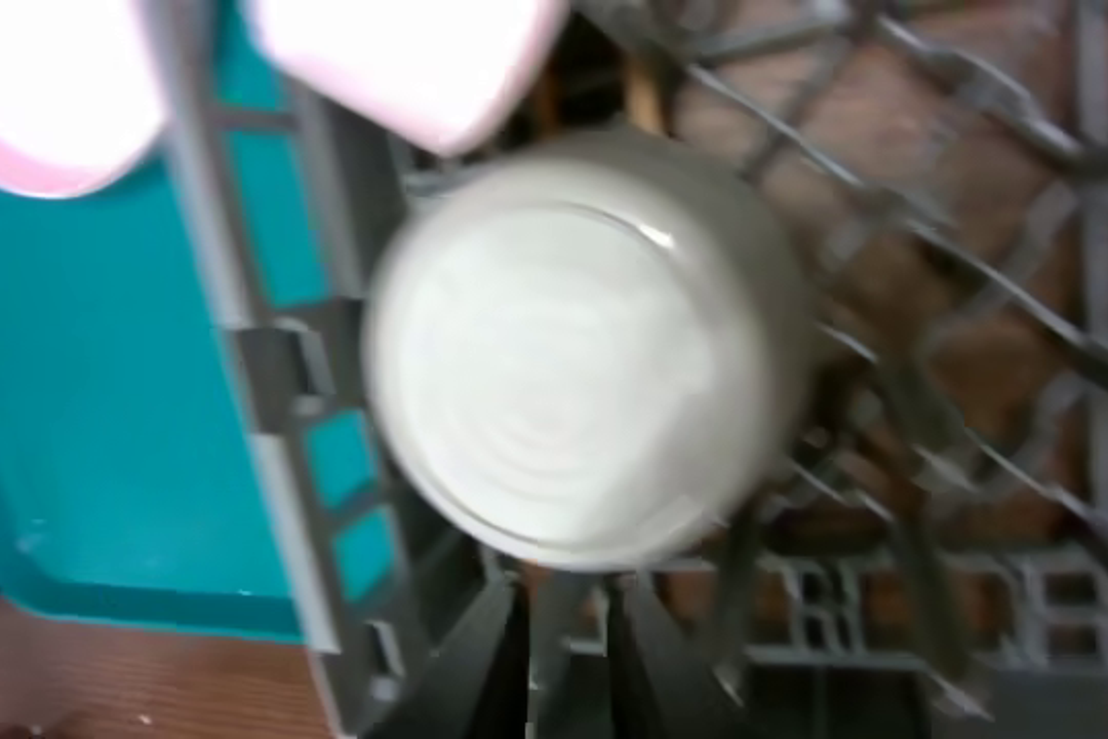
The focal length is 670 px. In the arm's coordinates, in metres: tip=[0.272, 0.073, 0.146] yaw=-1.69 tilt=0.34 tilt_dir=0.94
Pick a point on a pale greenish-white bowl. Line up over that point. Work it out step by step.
Pale greenish-white bowl: pixel (581, 349)
Going straight down, the gripper lands at: (643, 458)
Gap right in the picture ≈ -0.016 m
Gap up in the picture ≈ 0.022 m
Picture right, in the arm's axes = (cos(yaw), sin(yaw)) = (cos(-1.69), sin(-1.69)) = (-0.119, -0.993)
Picture up, in the arm's axes = (-sin(yaw), cos(yaw)) = (0.993, -0.119)
Move = gap right × picture right + gap up × picture up = -0.016 × (-0.119, -0.993) + 0.022 × (0.993, -0.119) = (0.024, 0.013) m
New position = tip + move = (0.272, 0.073) + (0.024, 0.013) = (0.296, 0.086) m
Distance to move = √(0.024² + 0.013²) = 0.027 m
Lined up before the move (within 0.02 m)? 0.027 ≥ 0.02, so no
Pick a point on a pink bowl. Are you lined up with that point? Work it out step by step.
Pink bowl: pixel (409, 64)
Going straight down, the gripper lands at: (643, 458)
Gap right in the picture ≈ -0.055 m
Gap up in the picture ≈ 0.084 m
Picture right, in the arm's axes = (cos(yaw), sin(yaw)) = (cos(-1.69), sin(-1.69)) = (-0.119, -0.993)
Picture up, in the arm's axes = (-sin(yaw), cos(yaw)) = (0.993, -0.119)
Move = gap right × picture right + gap up × picture up = -0.055 × (-0.119, -0.993) + 0.084 × (0.993, -0.119) = (0.090, 0.045) m
New position = tip + move = (0.272, 0.073) + (0.090, 0.045) = (0.362, 0.118) m
Distance to move = √(0.090² + 0.045²) = 0.101 m
Lined up (within 0.02 m)? 0.101 ≥ 0.02, so no
